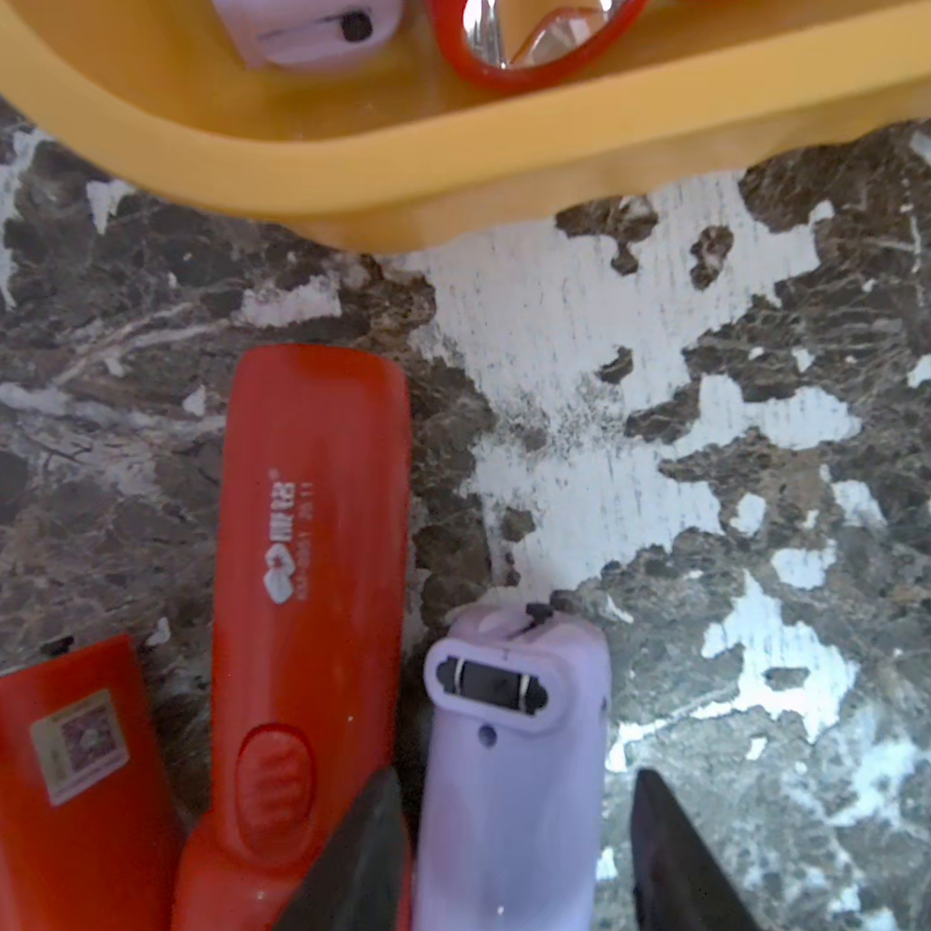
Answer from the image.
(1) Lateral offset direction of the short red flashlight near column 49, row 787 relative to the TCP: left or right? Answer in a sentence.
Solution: Aligning the TCP with the short red flashlight near column 49, row 787 requires a shift to the left.
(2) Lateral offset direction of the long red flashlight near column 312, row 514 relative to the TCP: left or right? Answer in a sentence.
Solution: Aligning the TCP with the long red flashlight near column 312, row 514 requires a shift to the left.
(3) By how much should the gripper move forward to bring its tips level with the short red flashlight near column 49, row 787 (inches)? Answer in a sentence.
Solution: Only counting the approach direction, the short red flashlight near column 49, row 787 is forward of the fingertip plane by 0.5 inches.
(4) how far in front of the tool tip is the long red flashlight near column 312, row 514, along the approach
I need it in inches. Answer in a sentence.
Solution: Depth-wise, along the approach, the long red flashlight near column 312, row 514 lies in front of the fingers by 1.1 inches.
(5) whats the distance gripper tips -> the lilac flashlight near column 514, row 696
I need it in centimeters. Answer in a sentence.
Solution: The straight-line distance between the gripper tips and the lilac flashlight near column 514, row 696 is 1.7 centimeters.
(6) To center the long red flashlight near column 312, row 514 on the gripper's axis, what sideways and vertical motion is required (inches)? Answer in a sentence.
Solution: The alignment correction needed for the long red flashlight near column 312, row 514 in the end effector's frame is 1.4 inches to the left and 1.2 inches up.
